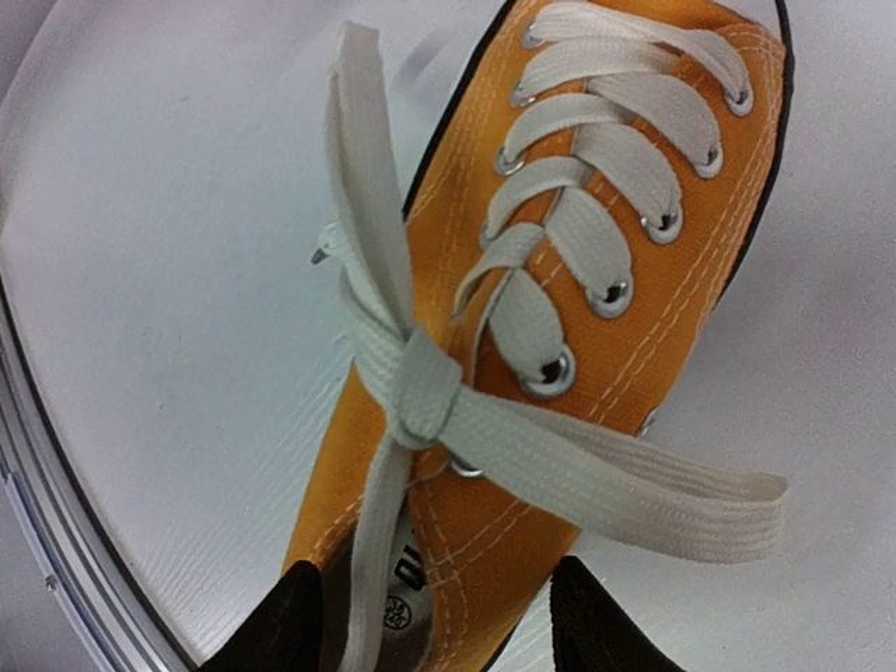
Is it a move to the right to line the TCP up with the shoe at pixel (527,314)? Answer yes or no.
Yes
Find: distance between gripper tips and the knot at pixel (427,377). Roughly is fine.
5 centimeters
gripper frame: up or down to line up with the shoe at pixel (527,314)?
Up
